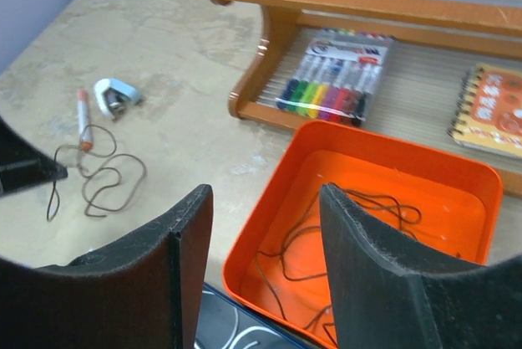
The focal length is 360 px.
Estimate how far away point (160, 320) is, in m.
0.077
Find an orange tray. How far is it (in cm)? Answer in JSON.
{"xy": [373, 164], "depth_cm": 38.2}
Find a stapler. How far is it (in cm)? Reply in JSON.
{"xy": [115, 93], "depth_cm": 52.3}
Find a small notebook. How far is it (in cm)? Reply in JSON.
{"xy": [504, 123], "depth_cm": 34.3}
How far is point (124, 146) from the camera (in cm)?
48.6
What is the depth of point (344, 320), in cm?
9.8
